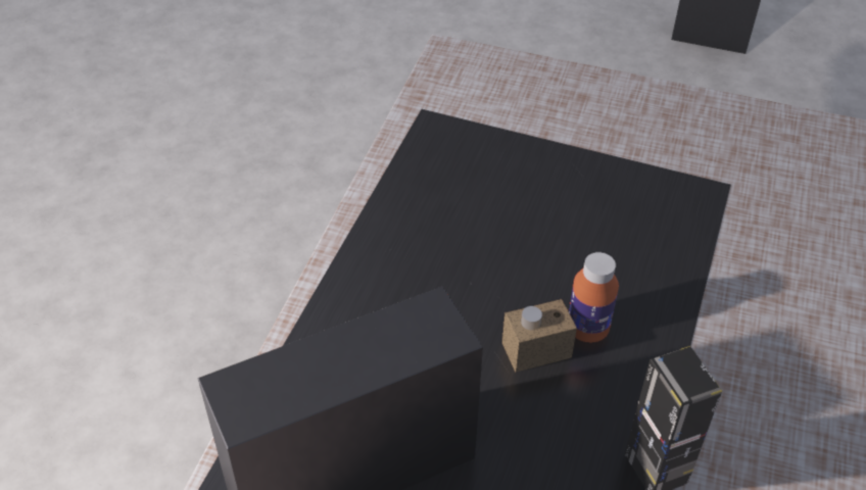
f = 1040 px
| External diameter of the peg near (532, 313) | 0.02 m |
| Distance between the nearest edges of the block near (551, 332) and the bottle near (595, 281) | 0.01 m |
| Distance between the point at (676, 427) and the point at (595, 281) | 0.20 m |
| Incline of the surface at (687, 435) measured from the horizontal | 90 deg |
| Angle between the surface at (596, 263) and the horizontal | 0 deg |
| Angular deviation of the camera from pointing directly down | 43 deg |
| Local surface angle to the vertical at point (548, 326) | 90 deg |
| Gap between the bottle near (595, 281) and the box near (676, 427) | 0.13 m |
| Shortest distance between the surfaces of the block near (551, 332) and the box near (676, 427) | 0.12 m |
